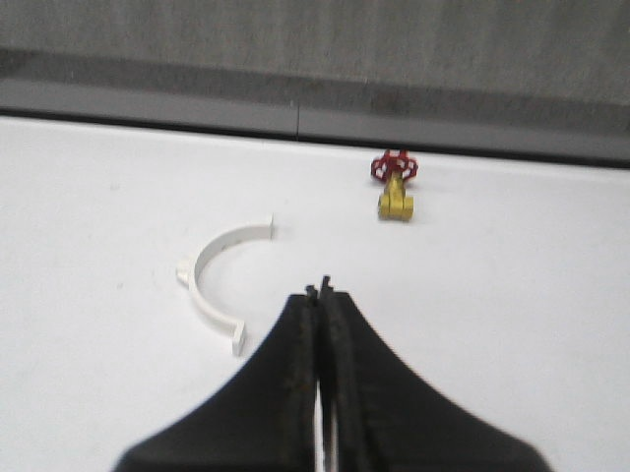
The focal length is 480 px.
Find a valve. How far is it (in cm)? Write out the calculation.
Pixel: (395, 167)
Endpoints: (390, 218), (396, 150)
Span in the image = √((396 - 390)² + (218 - 150)²) = 68 px
Actual span ≈ 7.7 cm
Depth = focal length × actual span / span in the image = 480 × 7.7 / 68 = 54.4 cm
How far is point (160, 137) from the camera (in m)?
0.594
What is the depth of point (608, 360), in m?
0.392
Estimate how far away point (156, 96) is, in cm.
57.8
